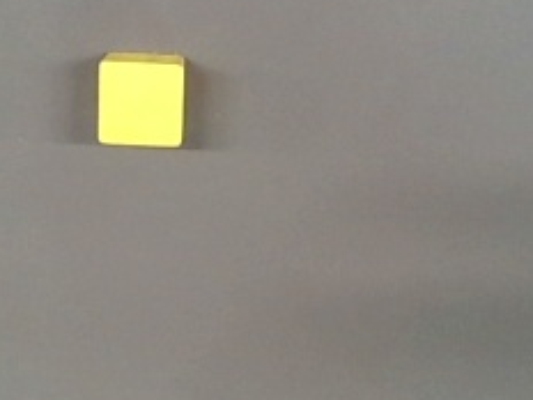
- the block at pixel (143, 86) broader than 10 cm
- No
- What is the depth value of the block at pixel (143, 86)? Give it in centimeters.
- 52.0 cm
